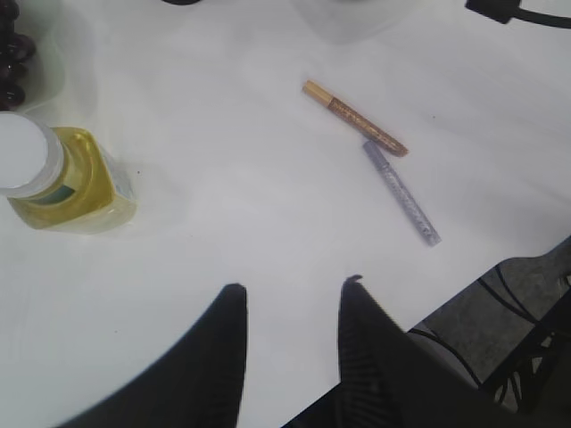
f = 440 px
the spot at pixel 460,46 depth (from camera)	49.9 centimetres
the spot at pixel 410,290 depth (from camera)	45.9 centimetres
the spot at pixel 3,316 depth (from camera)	38.3 centimetres
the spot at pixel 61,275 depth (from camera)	39.5 centimetres
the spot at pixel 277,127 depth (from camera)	44.8 centimetres
